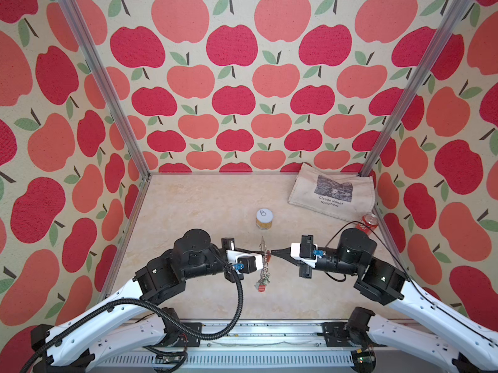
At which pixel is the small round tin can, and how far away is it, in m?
(264, 217), 0.995 m
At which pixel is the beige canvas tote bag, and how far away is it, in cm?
(349, 197), 101.9 cm
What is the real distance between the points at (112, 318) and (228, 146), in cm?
88.6
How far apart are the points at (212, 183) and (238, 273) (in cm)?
78.0
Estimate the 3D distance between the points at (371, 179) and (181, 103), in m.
0.956
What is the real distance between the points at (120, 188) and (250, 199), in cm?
60.5
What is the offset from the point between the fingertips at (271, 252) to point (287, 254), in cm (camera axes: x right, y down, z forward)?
3.4, -0.3, -3.2
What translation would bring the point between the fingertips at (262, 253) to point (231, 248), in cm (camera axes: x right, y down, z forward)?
-7.7, -2.7, -6.2
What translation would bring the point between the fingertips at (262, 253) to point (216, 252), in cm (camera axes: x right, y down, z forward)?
-11.4, -1.9, -6.2
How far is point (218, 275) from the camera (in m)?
0.536
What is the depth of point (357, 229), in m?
0.496
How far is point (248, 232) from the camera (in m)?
1.007
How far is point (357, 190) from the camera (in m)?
1.047
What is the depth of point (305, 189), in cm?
107.2
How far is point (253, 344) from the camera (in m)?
0.734
